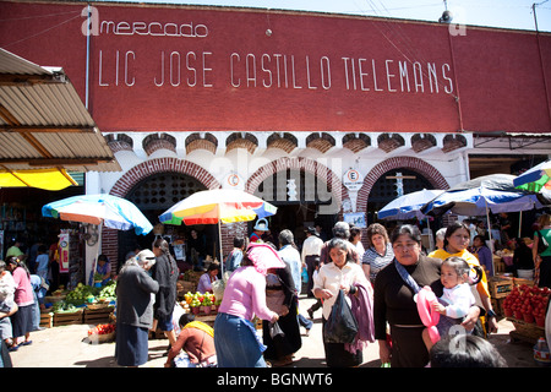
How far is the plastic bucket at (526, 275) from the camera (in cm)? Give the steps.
Endpoints: (516, 274), (534, 274)
Real size ≈ 29.9 cm
Size in the image = 534 − 516 = 18 px
Focal length ≈ 360 px
Depth = focal length × real size ÷ size in the image = 360 × 29.9 ÷ 18 = 598.0 cm
